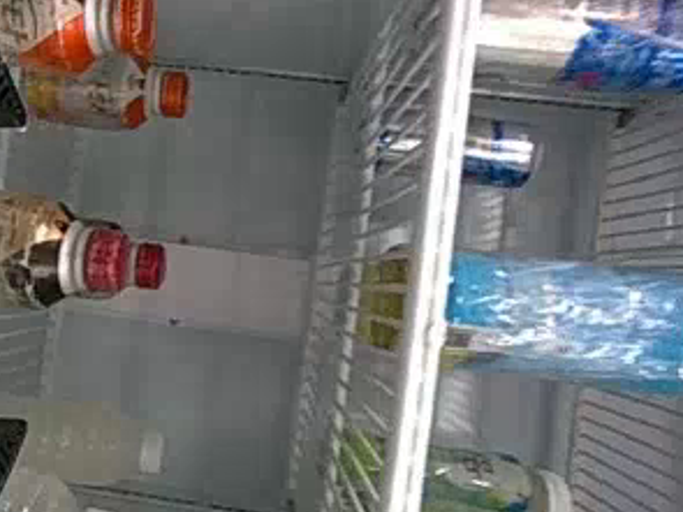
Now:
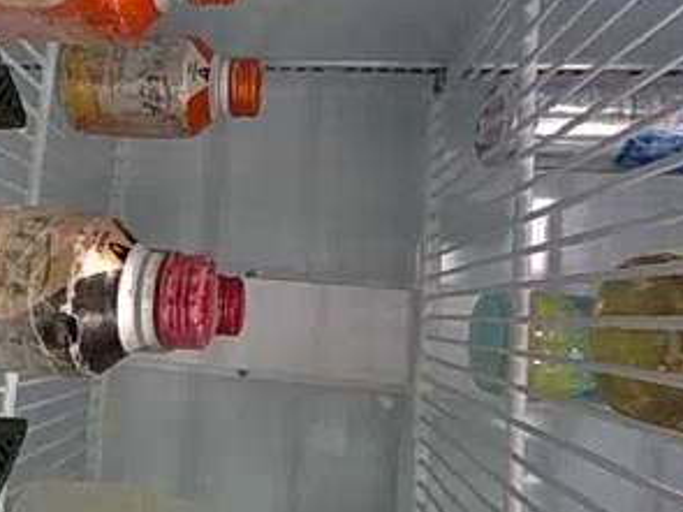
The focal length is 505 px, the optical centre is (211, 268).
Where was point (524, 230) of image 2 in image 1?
[360, 222]
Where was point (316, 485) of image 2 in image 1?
[225, 412]
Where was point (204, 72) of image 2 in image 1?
[140, 83]
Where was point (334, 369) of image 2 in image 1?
[245, 321]
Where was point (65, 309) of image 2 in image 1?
[23, 263]
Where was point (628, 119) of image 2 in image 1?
hidden
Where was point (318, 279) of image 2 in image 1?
[237, 248]
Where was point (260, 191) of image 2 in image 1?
[194, 172]
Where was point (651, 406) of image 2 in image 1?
[382, 338]
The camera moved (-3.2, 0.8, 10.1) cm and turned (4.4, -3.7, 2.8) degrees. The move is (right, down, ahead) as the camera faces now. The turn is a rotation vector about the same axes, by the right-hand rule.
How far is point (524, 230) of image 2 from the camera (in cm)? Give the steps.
Match in image 1: (360, 222)
Lens distortion: small
Without the rotation = (360, 222) rotated by (-4.4, 3.7, -2.8) degrees = (394, 252)
Shift in x = 394 − 524 = -130 px
Pixels from centre = 394 − 211 = 183 px
Depth = (focal length × move right − pixels from centre × move ahead) / shift = (505 × (-3.2) − 183 × 10.1) / (-130) = (-1616 − 1848.3) / (-130) = -3464.3 / (-130) = 26.6 cm
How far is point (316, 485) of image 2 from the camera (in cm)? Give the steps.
Match in image 1: (225, 412)
Lens distortion: small
Without the rotation = (225, 412) rotated by (-4.4, 3.7, -2.8) degrees = (267, 454)
Shift in x = 267 − 316 = -49 px
Pixels from centre = 267 − 211 = 56 px
Depth = (focal length × move right − pixels from centre × move ahead) / shift = (505 × (-3.2) − 56 × 10.1) / (-49) = (-1616 − 565.6) / (-49) = -2181.6 / (-49) = 44.5 cm
